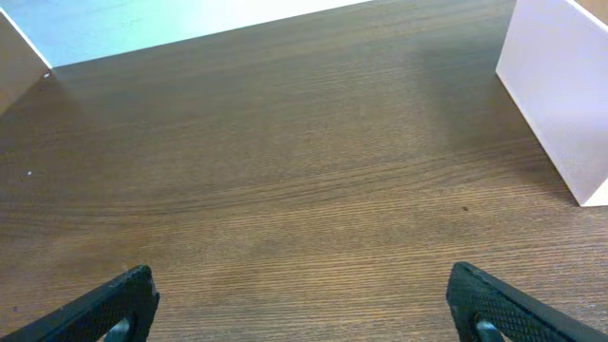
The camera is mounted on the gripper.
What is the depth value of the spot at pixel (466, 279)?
8.6 centimetres.
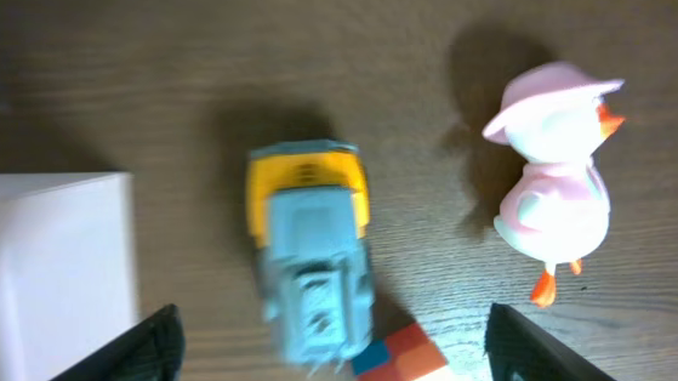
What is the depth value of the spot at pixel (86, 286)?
17.8 centimetres.
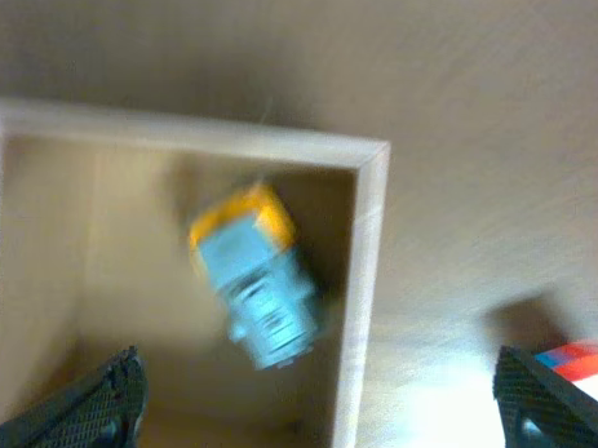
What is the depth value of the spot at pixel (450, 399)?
29.1 centimetres.
